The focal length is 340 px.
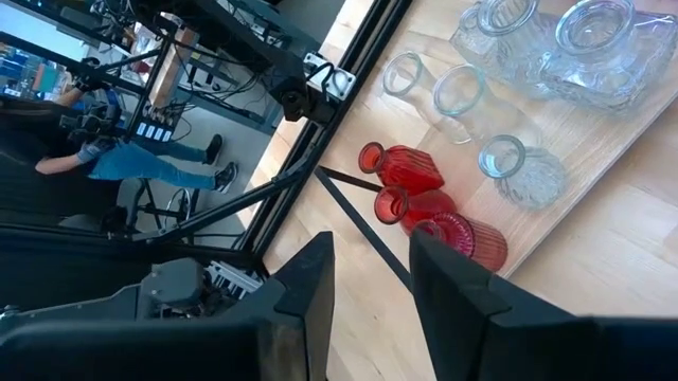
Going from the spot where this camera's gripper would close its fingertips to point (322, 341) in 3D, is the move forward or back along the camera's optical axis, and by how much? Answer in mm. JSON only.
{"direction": "back", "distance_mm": 34}

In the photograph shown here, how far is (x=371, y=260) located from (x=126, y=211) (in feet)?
8.608

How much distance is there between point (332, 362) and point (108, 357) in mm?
584

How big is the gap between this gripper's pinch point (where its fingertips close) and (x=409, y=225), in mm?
278

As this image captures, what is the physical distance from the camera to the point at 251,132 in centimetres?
247.0

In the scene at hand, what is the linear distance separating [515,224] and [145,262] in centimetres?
58.6

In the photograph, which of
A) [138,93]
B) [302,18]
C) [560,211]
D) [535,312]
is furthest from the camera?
[302,18]

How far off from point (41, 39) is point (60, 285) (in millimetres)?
3345

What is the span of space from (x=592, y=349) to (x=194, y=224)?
67.1 cm

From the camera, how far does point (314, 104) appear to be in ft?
2.050

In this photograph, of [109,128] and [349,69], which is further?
[109,128]

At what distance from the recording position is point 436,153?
1.497 ft

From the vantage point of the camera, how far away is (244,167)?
2.444 meters

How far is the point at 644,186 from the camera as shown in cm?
33.4

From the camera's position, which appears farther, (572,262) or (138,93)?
(138,93)

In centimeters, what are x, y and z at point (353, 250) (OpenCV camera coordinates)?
(2.6, 10.1, 57.6)

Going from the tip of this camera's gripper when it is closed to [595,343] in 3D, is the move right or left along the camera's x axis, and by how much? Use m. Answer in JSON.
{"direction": "right", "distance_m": 0.019}

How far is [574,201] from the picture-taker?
0.339m

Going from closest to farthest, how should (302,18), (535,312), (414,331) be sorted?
1. (535,312)
2. (414,331)
3. (302,18)

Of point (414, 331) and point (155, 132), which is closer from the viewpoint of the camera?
point (414, 331)

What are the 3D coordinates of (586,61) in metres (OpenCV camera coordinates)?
(0.190, -0.098, 0.260)

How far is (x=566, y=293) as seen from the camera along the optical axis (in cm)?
35.9

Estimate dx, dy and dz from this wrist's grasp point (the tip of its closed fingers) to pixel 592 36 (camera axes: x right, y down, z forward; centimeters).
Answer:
(17.7, -13.1, 14.1)

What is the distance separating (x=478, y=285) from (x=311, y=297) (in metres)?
0.034

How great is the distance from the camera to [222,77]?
6.755ft

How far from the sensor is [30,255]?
19.48 inches

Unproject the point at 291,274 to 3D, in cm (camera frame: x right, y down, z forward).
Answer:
(-1.0, 1.8, 7.4)
